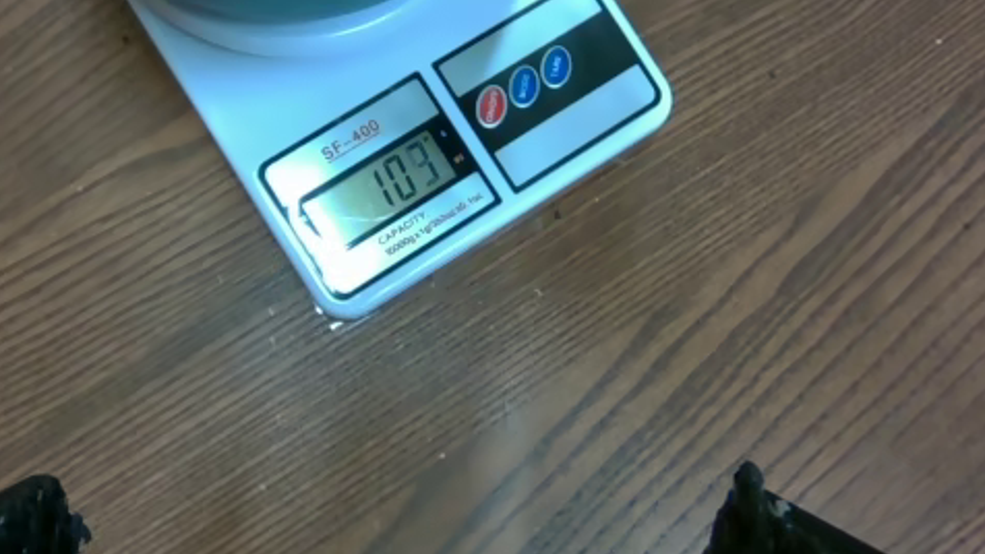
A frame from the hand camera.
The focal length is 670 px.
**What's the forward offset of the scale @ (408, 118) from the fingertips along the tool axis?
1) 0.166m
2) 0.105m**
1)

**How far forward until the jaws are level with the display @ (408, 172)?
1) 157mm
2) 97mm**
1)

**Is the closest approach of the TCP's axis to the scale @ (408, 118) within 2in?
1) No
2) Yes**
2)

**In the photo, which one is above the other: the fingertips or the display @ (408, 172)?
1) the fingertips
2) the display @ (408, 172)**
2)

